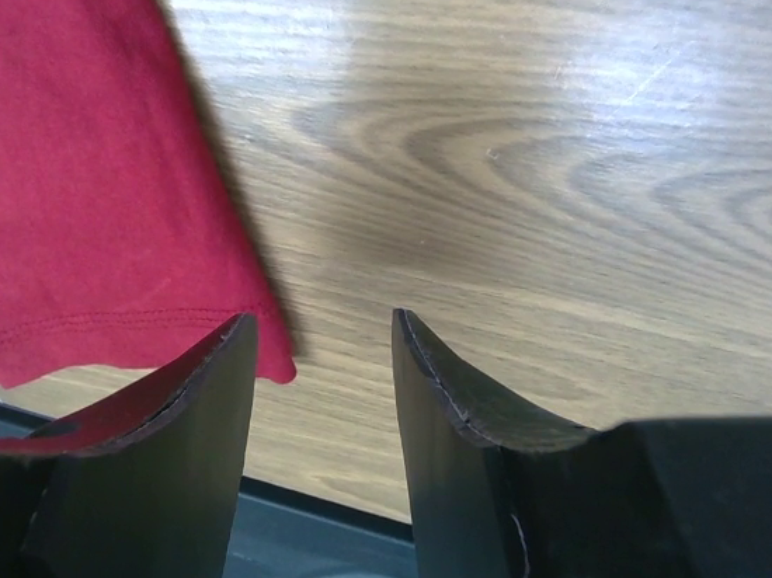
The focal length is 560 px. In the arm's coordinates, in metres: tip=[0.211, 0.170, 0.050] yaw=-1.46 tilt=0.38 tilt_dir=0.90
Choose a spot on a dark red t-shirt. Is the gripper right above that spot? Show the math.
Dark red t-shirt: at (32, 164)
Spot straight below the gripper: (347, 271)
Offset right in the image ≈ -0.095 m
Offset up in the image ≈ 0.030 m
Image right, in the arm's axes = (cos(yaw), sin(yaw)) = (cos(-1.46), sin(-1.46)) = (0.111, -0.994)
Image up, in the arm's axes = (-sin(yaw), cos(yaw)) = (0.994, 0.111)
Move = offset right * image right + offset up * image up = -0.095 * (0.111, -0.994) + 0.030 * (0.994, 0.111) = (0.019, 0.098) m
New position = tip + move = (0.211, 0.170) + (0.019, 0.098) = (0.230, 0.268) m
Length of the move = sqrt(0.019^2 + 0.098^2) = 0.100 m
Lined up (within 0.02 m)? 0.100 >= 0.02, so no
